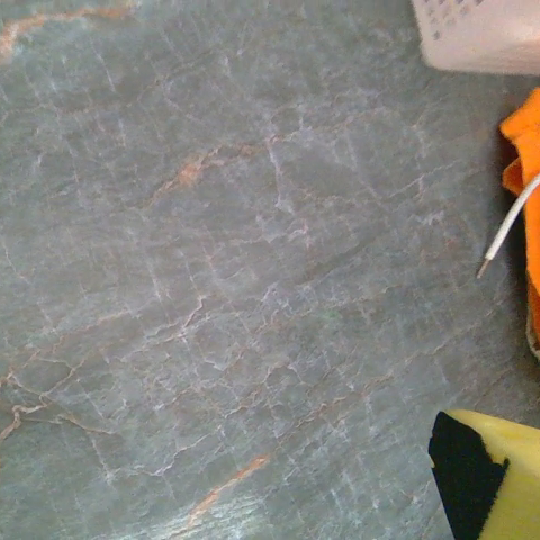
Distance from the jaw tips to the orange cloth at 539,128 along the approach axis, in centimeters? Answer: Roughly 31.9 centimeters ahead of the tips.
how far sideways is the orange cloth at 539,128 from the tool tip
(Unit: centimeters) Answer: 27.5 centimeters to the right, approximately.
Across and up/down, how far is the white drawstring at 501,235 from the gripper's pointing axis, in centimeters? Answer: Move 23.9 centimeters to the right and 5.9 centimeters down.
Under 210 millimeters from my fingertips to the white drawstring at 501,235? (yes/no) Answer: No
